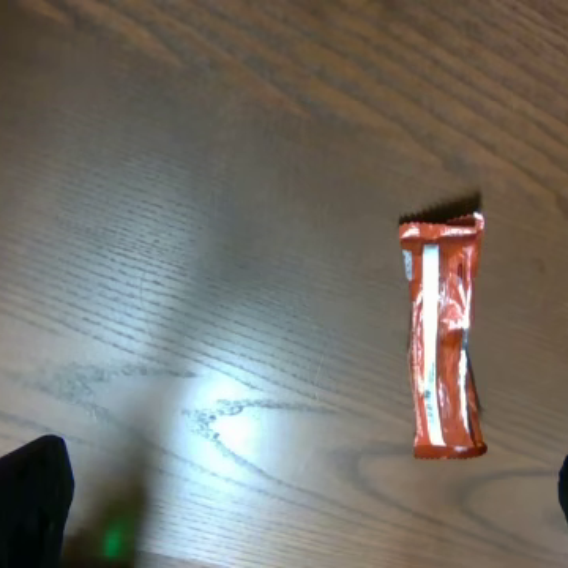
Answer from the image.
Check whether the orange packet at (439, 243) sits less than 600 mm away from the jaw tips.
Yes.
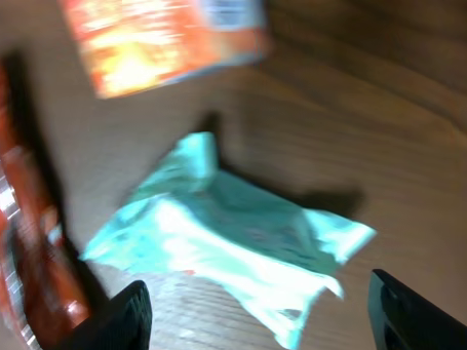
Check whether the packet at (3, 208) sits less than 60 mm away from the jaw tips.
No.
